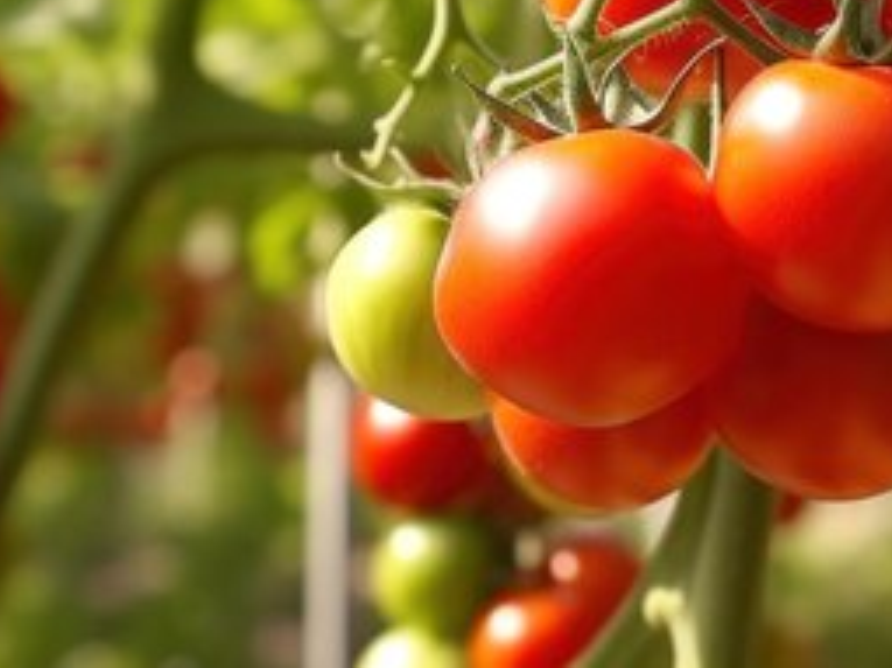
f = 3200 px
> camera to pixel 837,281 distance pls
(in m)
0.547 m
> How far is pixel 404,470 from me, looking through this camera? (in m)
0.869 m
> how far away is the green unripe tomato near 397,316 from the camera in this shot
(in m)
0.622 m
> What depth does the camera see pixel 599,320 at? (in m)
0.545 m
> If I'm looking through this camera, how far away is pixel 694,246? (in m)
0.554 m
